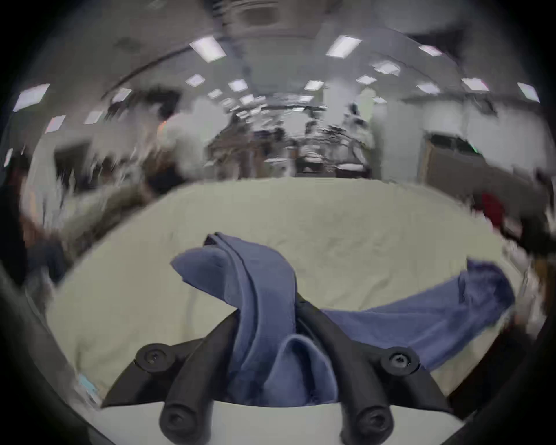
<question>For this photo, is pixel (x=308, y=172) or pixel (x=190, y=199) closer to the camera?</question>
<answer>pixel (x=190, y=199)</answer>
<question>Say which is more distant from the camera: pixel (x=388, y=149) or pixel (x=198, y=189).</question>
<answer>pixel (x=388, y=149)</answer>
<question>Tell which is farther away: pixel (x=355, y=135) or pixel (x=397, y=295).</question>
<answer>pixel (x=355, y=135)</answer>
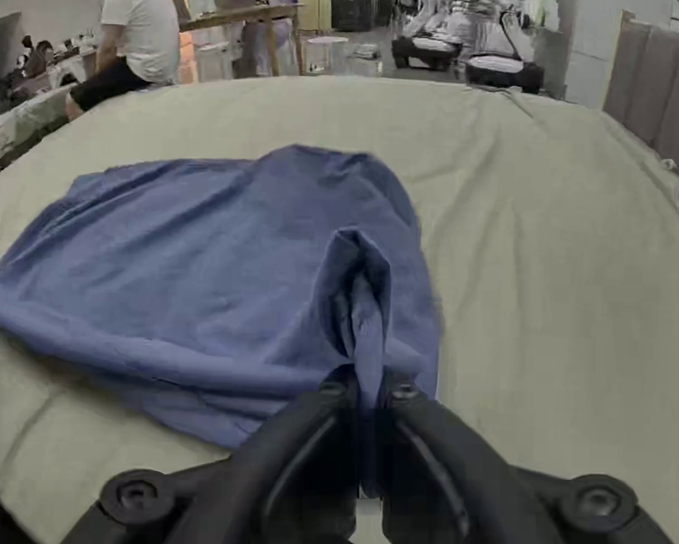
<question>For this photo, is pixel (x=353, y=10) or pixel (x=173, y=21) closer to the camera?</question>
<answer>pixel (x=173, y=21)</answer>
<question>Say which is more distant from the camera: pixel (x=511, y=124) or pixel (x=576, y=221).</question>
<answer>pixel (x=511, y=124)</answer>
<question>Tell which is farther away: pixel (x=528, y=299) or pixel (x=638, y=226).</question>
<answer>pixel (x=638, y=226)</answer>
